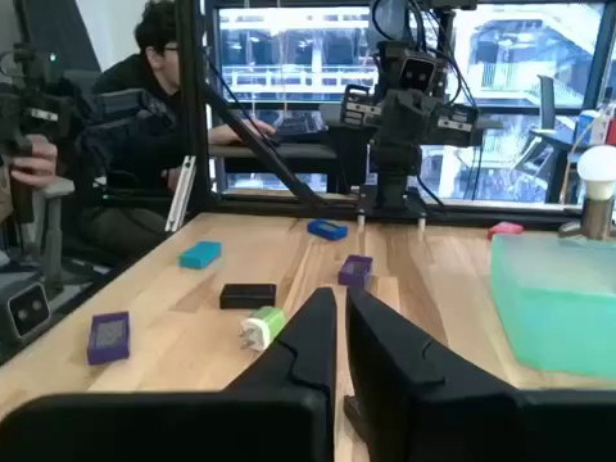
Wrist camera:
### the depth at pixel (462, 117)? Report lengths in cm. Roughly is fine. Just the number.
55

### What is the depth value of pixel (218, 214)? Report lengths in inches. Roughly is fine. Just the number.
29

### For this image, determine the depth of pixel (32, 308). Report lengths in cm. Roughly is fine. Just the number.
41

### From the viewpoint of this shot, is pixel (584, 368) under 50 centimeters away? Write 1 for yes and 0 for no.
1

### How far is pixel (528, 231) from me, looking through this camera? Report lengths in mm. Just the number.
690

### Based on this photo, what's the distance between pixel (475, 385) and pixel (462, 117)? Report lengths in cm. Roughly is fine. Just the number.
56

